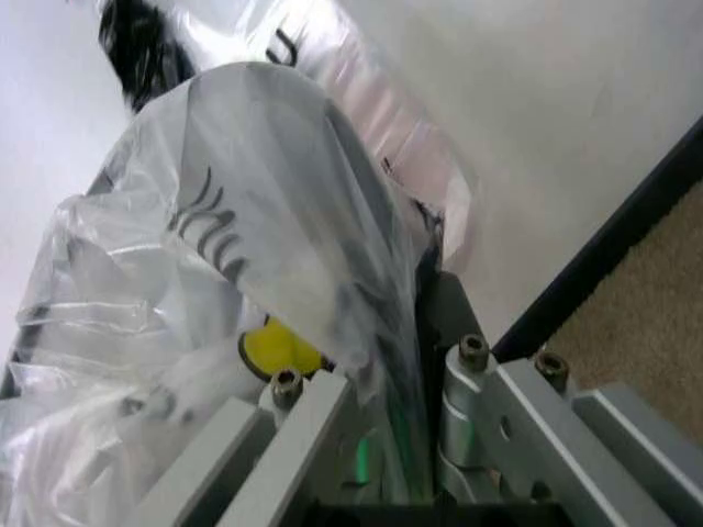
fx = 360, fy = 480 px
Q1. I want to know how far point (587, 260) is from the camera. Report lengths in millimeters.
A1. approx. 485 mm

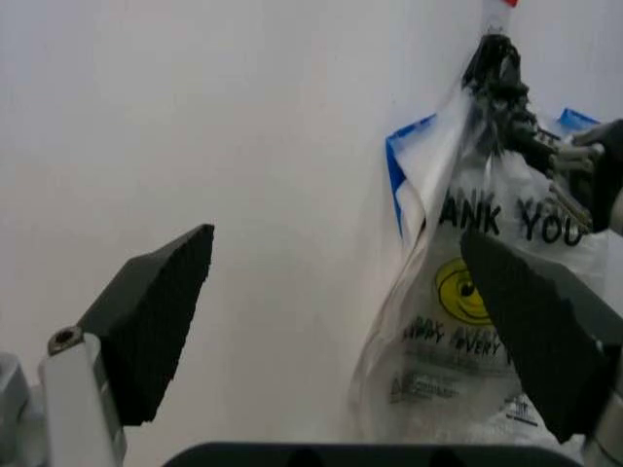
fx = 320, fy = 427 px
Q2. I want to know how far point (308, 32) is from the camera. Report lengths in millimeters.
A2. approx. 409 mm

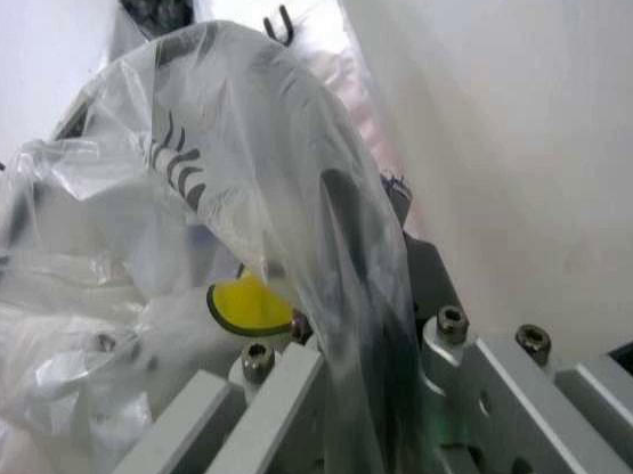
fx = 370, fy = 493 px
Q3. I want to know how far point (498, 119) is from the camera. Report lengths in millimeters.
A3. approx. 414 mm

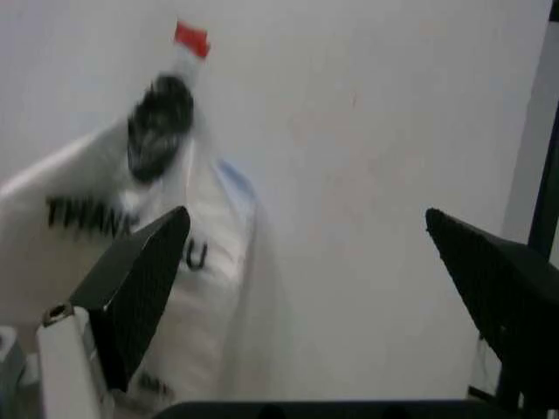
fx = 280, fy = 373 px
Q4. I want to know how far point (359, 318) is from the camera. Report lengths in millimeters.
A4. approx. 414 mm

